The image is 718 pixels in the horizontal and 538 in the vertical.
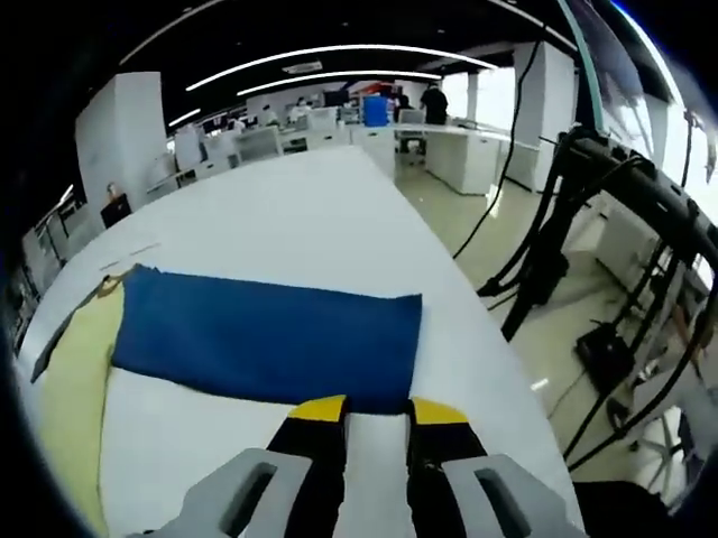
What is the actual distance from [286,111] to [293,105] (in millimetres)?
230

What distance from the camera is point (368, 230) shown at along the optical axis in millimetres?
293

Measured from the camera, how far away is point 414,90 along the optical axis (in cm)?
416.7

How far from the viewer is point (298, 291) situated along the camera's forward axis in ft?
0.69

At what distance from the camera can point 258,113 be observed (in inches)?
175.78

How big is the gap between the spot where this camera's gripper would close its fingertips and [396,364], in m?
0.02

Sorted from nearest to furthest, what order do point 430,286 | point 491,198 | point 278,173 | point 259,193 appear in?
point 430,286, point 259,193, point 278,173, point 491,198

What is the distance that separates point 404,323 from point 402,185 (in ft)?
9.33

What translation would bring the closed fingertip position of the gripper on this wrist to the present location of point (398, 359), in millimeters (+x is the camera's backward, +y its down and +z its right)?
(-26, -8, 7)

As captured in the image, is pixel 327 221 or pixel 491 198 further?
pixel 491 198

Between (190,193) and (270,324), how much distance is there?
2.708 ft

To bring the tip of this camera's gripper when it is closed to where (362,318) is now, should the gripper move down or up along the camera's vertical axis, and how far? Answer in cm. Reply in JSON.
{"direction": "up", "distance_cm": 3.2}

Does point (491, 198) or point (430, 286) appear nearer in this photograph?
point (430, 286)

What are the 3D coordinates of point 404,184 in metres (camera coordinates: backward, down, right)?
(-2.710, -1.280, 0.405)

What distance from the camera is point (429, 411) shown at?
0.10 metres

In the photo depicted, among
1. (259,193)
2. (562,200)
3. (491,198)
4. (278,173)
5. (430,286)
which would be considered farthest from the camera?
(491,198)

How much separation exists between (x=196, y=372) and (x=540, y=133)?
13.218ft

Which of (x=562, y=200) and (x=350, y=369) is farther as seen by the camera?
(x=562, y=200)

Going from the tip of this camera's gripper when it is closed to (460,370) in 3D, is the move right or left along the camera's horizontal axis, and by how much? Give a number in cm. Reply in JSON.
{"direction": "right", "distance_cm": 4.9}

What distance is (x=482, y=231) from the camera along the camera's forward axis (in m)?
1.85

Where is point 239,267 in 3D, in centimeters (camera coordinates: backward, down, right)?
(-25.3, -2.5, -15.8)

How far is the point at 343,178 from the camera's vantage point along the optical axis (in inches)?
18.68

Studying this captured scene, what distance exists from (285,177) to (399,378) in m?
0.57

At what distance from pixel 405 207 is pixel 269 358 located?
0.925 ft

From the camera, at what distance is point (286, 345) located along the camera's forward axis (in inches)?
6.51

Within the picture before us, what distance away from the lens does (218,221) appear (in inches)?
14.62

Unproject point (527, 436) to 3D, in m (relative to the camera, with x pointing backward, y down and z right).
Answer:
(-0.104, 0.094, 0.098)
